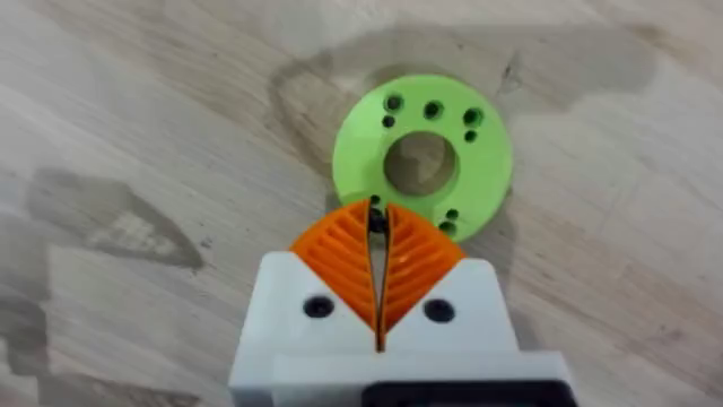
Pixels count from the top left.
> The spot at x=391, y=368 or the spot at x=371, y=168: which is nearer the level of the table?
the spot at x=371, y=168
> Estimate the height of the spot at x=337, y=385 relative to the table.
15.2 cm
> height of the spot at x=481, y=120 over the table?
1.8 cm
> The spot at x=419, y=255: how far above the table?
9.3 cm
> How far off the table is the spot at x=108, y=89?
0.0 cm
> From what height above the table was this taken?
21.8 cm
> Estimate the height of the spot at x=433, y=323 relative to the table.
12.6 cm
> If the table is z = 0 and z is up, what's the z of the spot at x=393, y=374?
14.9 cm
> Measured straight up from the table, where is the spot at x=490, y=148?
1.9 cm
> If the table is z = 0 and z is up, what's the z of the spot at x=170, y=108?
0.0 cm
